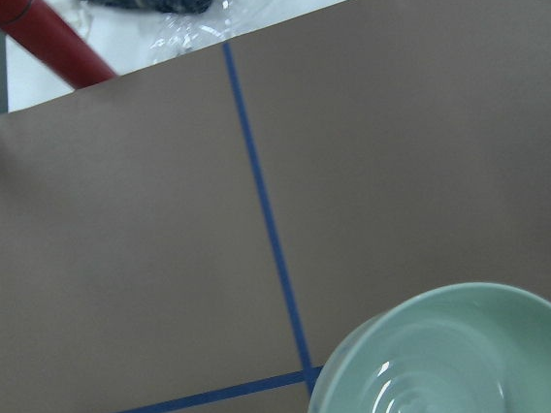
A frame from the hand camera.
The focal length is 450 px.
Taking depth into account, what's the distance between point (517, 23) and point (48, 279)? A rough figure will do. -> 22 inches.
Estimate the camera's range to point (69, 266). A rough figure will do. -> 19 inches.
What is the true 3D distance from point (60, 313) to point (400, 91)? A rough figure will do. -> 17 inches.
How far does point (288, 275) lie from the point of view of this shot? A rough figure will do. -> 17 inches.
